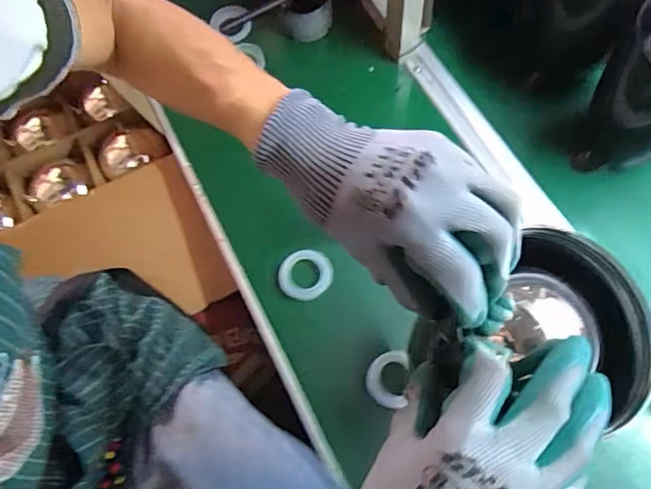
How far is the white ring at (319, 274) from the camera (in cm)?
57.6
